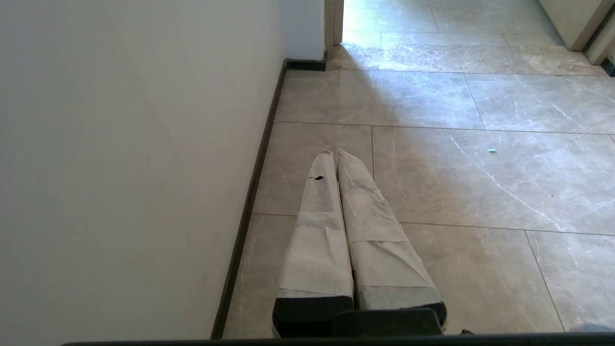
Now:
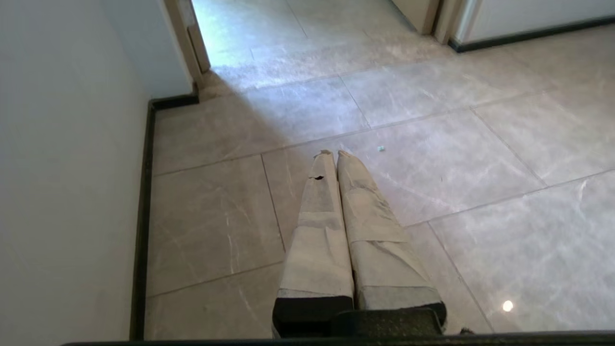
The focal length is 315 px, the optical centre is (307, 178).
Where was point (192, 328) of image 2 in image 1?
[283, 247]
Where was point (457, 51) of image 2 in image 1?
[610, 74]
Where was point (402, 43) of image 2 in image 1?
[543, 55]
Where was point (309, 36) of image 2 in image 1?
[441, 31]
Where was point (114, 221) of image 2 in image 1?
[247, 143]
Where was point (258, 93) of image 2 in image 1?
[379, 73]
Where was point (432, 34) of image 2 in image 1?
[584, 52]
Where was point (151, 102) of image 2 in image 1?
[285, 60]
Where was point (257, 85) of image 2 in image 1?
[380, 67]
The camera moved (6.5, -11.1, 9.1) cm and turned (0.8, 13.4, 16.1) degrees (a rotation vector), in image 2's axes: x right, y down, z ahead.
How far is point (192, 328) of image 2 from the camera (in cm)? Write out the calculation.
Same point in image 1: (283, 247)
Lens distortion: small
With the camera's turn undone = (283, 247) rotated by (-0.8, -13.4, -16.1) degrees = (229, 269)
Disparity in y = 269 - 328 = -59 px
Pixels from centre = 269 - 178 = 91 px
Depth = (focal length × move down - pixels from centre × move ahead) / disparity = (315 × (-11.1) - 91 × 9.1) / (-59) = (-3496.5 - 828.1) / (-59) = -4324.6 / (-59) = 73.3 cm
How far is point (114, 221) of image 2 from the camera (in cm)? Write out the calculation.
Same point in image 1: (247, 143)
Lens distortion: small
With the camera's turn undone = (247, 143) rotated by (-0.8, -13.4, -16.1) degrees = (159, 175)
Disparity in y = 175 - 221 = -46 px
Pixels from centre = 175 - 178 = -3 px
Depth = (focal length × move down - pixels from centre × move ahead) / disparity = (315 × (-11.1) - (-3) × 9.1) / (-46) = (-3496.5 - (-27.3)) / (-46) = -3469.2 / (-46) = 75.4 cm
